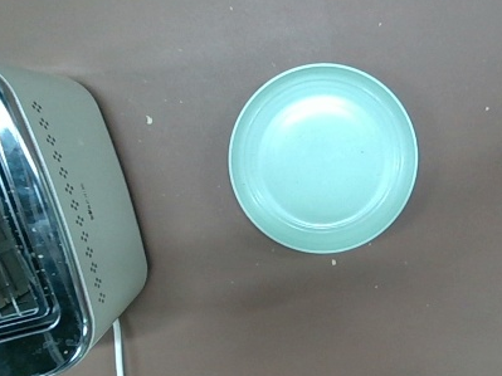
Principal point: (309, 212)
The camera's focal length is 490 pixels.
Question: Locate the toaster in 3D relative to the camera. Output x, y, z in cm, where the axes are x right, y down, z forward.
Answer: -21.1, -3.9, 34.2

